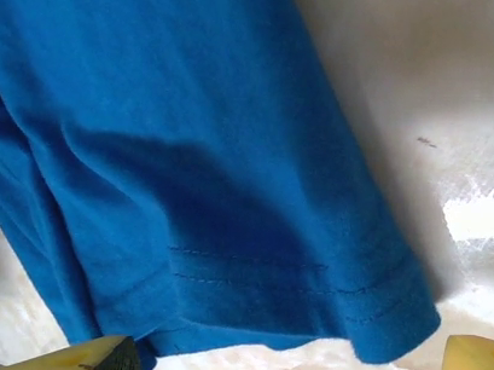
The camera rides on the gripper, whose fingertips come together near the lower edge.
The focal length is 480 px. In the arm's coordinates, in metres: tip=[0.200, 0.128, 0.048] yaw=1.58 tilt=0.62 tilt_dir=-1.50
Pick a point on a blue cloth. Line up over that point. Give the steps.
Blue cloth: at (109, 53)
Going straight down, the gripper lands at: (350, 291)
Gap right in the picture ≈ -0.088 m
Gap up in the picture ≈ 0.042 m
Picture right, in the arm's axes = (cos(yaw), sin(yaw)) = (cos(1.58), sin(1.58)) = (-0.009, 1.000)
Picture up, in the arm's axes = (-sin(yaw), cos(yaw)) = (-1.000, -0.009)
Move = gap right × picture right + gap up × picture up = -0.088 × (-0.009, 1.000) + 0.042 × (-1.000, -0.009) = (-0.041, -0.088) m
Goal = tip + move = (0.200, 0.128) + (-0.041, -0.088) = (0.159, 0.040) m
Length of the move = √((-0.041)² + (-0.088)²) = 0.097 m
Lined up to begin with (within 0.02 m)? 0.097 ≥ 0.02, so no
